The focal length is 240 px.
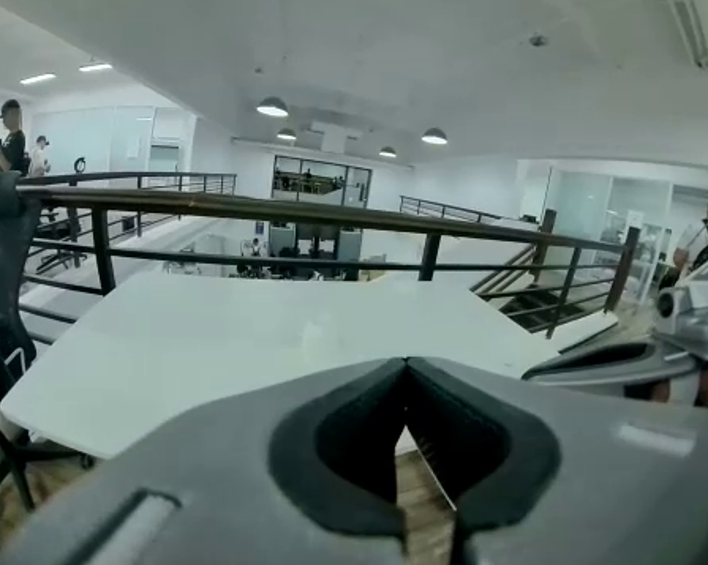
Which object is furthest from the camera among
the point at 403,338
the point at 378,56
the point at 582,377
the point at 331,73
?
the point at 331,73

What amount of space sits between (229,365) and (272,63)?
4.915 m

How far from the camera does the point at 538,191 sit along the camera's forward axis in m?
4.073

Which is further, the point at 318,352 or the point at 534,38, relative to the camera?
the point at 534,38

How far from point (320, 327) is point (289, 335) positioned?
0.077 metres

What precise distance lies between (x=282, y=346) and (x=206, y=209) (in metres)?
0.586

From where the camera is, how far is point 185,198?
74.6 centimetres

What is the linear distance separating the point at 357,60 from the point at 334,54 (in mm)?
439

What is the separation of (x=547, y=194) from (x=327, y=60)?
5.441m

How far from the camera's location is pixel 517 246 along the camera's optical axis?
3.281 m

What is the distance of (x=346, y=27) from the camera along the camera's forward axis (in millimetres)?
2380

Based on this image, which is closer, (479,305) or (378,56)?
(479,305)

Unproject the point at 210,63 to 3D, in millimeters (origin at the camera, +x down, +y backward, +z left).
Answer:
(-3246, -2674, 2466)

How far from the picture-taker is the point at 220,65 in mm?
2814

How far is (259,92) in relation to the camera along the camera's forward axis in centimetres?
402.0

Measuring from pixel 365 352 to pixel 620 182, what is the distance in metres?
5.974

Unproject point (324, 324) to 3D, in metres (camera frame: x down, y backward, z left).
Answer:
(0.106, -0.620, 0.075)

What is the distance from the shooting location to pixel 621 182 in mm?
2631

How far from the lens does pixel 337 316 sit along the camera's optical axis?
0.661 metres

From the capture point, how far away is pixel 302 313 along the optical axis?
2.150 feet

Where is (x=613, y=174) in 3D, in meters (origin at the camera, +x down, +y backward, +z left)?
(-2.028, -2.696, -5.103)

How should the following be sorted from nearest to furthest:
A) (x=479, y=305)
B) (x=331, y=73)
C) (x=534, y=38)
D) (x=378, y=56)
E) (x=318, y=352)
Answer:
1. (x=318, y=352)
2. (x=479, y=305)
3. (x=534, y=38)
4. (x=378, y=56)
5. (x=331, y=73)

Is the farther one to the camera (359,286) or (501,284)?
(501,284)
